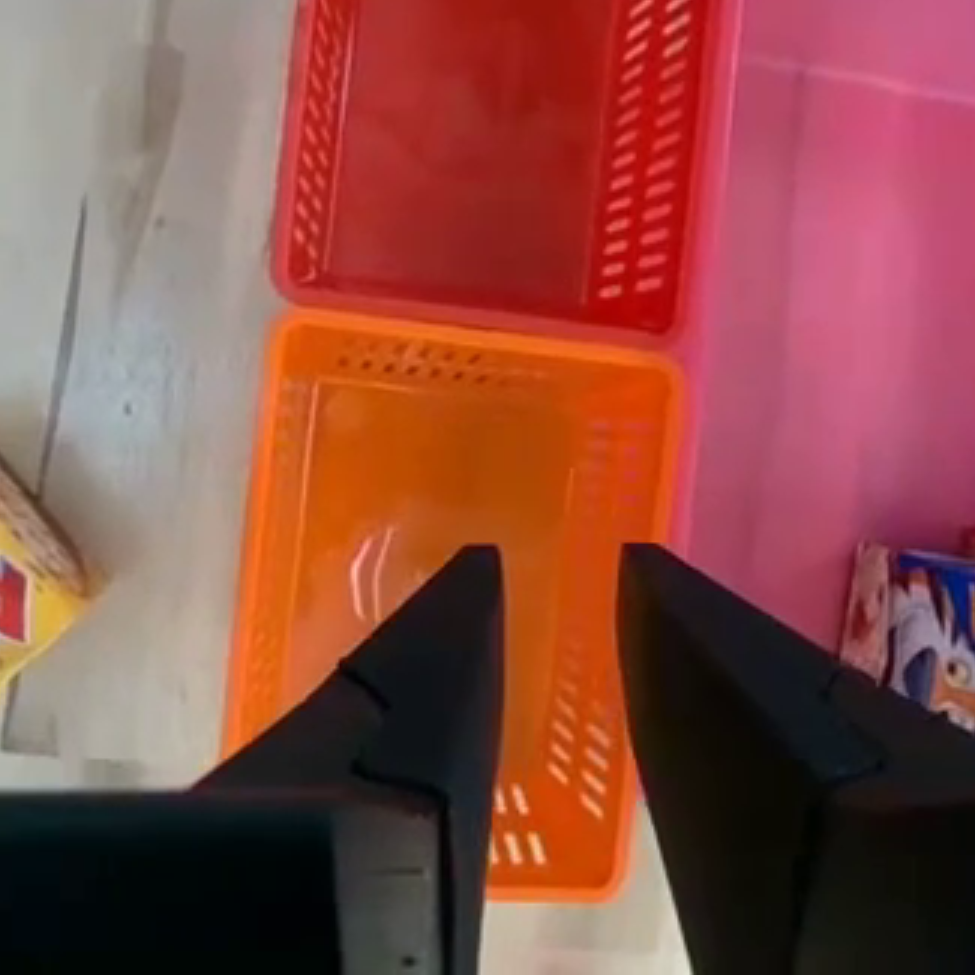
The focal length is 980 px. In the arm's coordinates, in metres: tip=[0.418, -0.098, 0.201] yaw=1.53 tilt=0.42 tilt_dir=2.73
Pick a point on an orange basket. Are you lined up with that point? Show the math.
Orange basket: pixel (448, 436)
Where the gripper would land: (422, 509)
Error right in the image ≈ 0.008 m
Error up in the image ≈ 0.023 m
Image right, in the arm's axes = (cos(yaw), sin(yaw)) = (cos(1.53), sin(1.53)) = (0.041, 0.999)
Image up, in the arm's axes = (-sin(yaw), cos(yaw)) = (-0.999, 0.041)
Move = error right · image right + error up · image up = 0.008 · (0.041, 0.999) + 0.023 · (-0.999, 0.041) = (-0.023, 0.009) m
Goal = tip + move = (0.418, -0.098) + (-0.023, 0.009) = (0.395, -0.089) m
Distance to move = √((-0.023)² + 0.009²) = 0.025 m
Lined up (within 0.02 m)? 0.025 ≥ 0.02, so no
